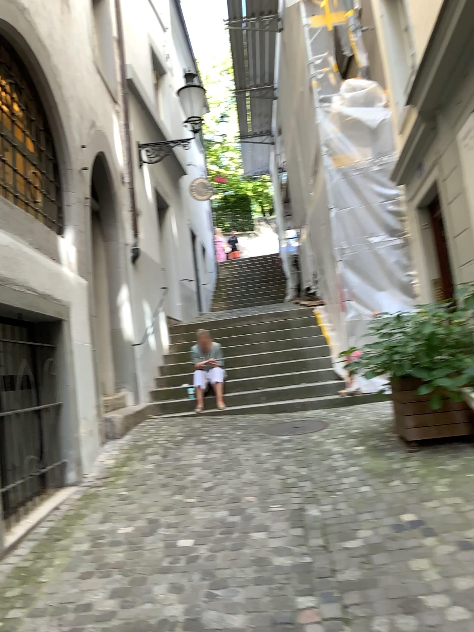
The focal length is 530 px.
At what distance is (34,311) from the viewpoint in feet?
13.4

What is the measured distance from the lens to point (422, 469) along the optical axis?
11.8ft

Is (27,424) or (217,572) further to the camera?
(27,424)

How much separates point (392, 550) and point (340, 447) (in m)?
1.90

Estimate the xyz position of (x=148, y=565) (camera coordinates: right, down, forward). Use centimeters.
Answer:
(-47, 133, 279)

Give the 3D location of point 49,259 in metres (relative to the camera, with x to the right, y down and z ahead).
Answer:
(-1.63, -0.48, 4.56)

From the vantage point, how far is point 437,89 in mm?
4188

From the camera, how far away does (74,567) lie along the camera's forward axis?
9.37ft

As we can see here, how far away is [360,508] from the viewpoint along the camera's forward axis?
316 centimetres

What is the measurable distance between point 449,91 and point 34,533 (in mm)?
4441

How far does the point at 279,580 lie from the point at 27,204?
340 centimetres

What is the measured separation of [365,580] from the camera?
238cm

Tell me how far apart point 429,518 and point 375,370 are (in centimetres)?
139

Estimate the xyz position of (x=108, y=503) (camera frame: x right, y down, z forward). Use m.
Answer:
(-0.94, 1.38, 3.85)

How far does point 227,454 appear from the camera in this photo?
4.79 meters

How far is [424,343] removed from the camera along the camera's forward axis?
4.02 m

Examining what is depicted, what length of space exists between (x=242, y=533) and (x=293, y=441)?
191 centimetres

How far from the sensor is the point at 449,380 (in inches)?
156

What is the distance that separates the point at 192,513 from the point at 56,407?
1.73 m
